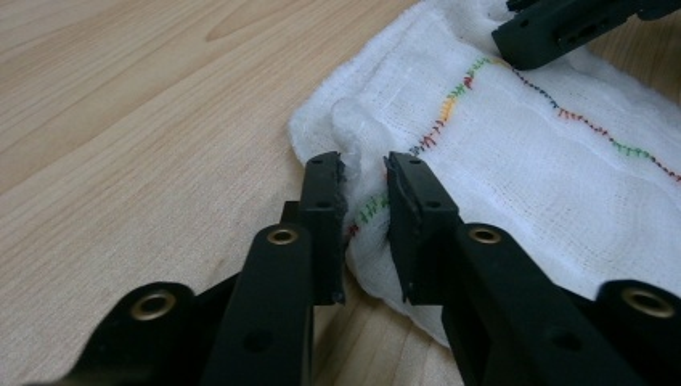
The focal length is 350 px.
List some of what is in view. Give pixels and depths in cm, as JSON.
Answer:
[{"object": "cloth", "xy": [514, 161], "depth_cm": 10.8}]

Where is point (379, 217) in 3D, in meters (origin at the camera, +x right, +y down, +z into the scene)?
(0.010, 0.007, 0.093)

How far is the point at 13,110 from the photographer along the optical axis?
4.51 inches

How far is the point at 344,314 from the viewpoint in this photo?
9.8cm

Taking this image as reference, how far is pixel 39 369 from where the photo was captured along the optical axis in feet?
0.276

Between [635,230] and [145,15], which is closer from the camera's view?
[635,230]

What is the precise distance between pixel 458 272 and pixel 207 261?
70 mm

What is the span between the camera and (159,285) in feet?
0.203

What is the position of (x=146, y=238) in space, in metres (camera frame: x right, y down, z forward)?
(-0.056, 0.013, 0.101)

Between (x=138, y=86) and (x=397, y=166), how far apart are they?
0.326 ft

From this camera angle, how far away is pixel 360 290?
0.098 meters

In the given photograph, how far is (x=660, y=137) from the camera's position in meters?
0.129

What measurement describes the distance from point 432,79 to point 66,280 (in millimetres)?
129

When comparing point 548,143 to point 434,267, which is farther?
point 548,143

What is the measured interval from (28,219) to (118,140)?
0.033m

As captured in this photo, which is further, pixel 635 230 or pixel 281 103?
pixel 281 103

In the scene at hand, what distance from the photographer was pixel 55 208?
4.01 inches

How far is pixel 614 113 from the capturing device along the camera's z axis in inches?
5.21
